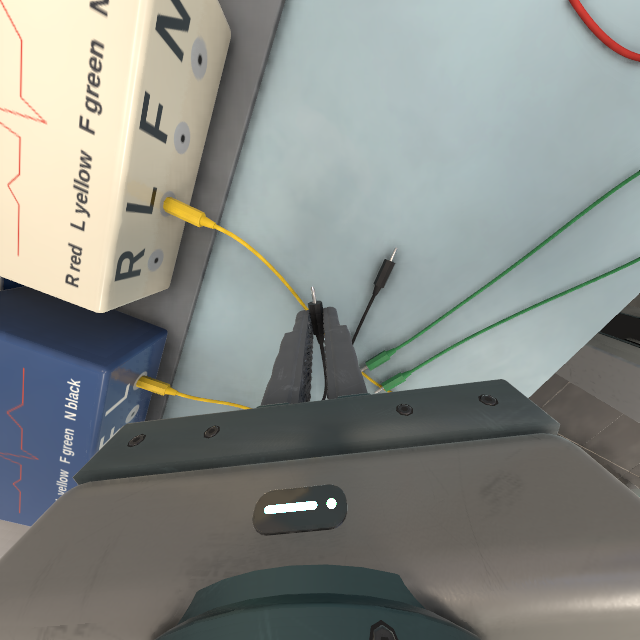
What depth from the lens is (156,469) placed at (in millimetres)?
62

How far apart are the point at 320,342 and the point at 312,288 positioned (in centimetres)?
4.9

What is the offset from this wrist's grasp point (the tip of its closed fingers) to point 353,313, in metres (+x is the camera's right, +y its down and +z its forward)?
(0.040, -0.008, 0.058)

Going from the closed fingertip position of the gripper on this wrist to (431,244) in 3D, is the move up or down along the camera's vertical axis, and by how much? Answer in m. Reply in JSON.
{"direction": "up", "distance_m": 0.079}

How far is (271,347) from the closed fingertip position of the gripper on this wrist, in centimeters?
9.7

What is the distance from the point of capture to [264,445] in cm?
6.4

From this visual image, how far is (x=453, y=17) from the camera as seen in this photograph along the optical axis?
0.594ft

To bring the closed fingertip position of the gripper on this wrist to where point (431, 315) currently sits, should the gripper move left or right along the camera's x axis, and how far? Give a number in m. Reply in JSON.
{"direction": "right", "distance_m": 0.130}

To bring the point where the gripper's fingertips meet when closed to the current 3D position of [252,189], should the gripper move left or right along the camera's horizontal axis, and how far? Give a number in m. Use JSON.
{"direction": "left", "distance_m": 0.062}

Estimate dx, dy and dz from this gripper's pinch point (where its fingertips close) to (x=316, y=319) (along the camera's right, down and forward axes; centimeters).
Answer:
(-0.1, -0.1, -1.2)

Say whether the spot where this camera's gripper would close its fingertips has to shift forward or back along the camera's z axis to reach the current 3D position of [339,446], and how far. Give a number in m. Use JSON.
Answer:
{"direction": "back", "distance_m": 0.148}

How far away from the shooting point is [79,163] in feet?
0.44

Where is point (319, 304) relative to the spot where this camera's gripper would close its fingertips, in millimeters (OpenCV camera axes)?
(1, -14, -16)

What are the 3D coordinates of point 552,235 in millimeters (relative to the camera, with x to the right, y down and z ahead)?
(235, -86, 236)

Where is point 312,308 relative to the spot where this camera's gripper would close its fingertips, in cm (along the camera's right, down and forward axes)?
(-0.4, -1.1, -1.5)

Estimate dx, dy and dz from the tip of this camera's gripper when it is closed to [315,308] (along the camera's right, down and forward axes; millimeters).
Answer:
(-2, -11, -16)

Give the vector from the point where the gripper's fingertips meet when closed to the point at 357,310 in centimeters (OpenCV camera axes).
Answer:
(4.4, -1.2, 5.7)

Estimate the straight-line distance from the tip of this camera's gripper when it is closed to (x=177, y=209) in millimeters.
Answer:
143
